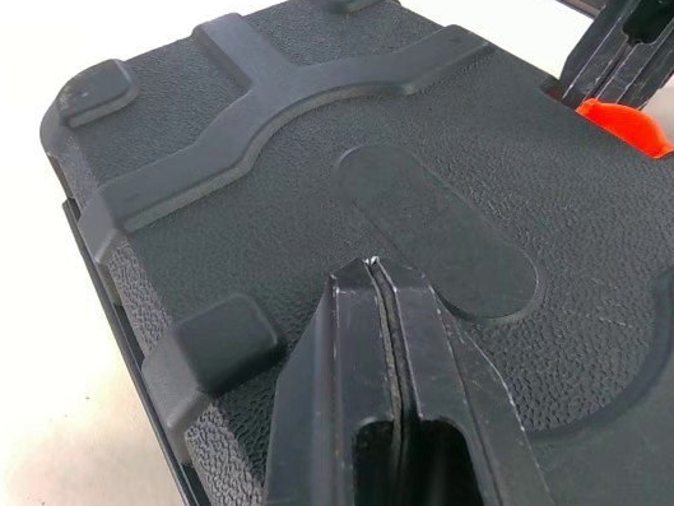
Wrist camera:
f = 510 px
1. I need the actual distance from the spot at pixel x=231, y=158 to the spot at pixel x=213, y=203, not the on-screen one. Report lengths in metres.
0.015 m
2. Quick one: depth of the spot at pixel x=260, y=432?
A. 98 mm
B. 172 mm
A
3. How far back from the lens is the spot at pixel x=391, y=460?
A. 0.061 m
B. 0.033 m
A
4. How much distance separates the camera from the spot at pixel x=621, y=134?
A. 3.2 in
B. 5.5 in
B
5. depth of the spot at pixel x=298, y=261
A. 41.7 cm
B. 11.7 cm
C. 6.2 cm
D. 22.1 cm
B
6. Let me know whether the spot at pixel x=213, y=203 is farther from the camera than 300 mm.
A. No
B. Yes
A
